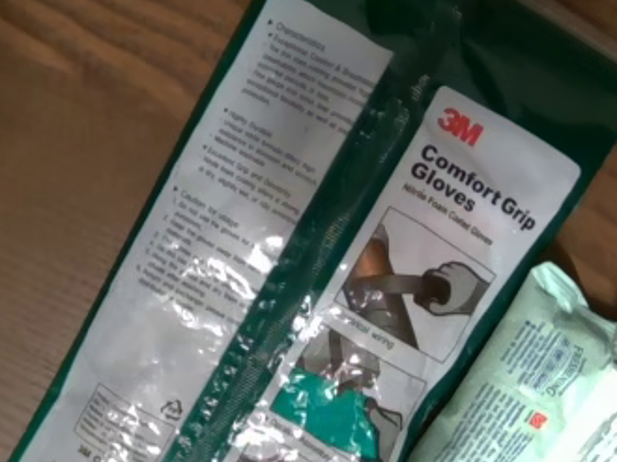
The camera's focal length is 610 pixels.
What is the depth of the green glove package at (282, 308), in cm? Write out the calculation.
Physical size ≈ 12.9 cm
Opposite edges: (139, 220), (436, 404)
Size in pixels = √((436 - 139)² + (404 - 220)²) = 349 px
Distance from the camera = focal length × physical size / size in pixels = 610 × 12.9 / 349 = 22.5 cm
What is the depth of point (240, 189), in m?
0.219
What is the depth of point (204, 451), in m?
0.229
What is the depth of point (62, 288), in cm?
24.0
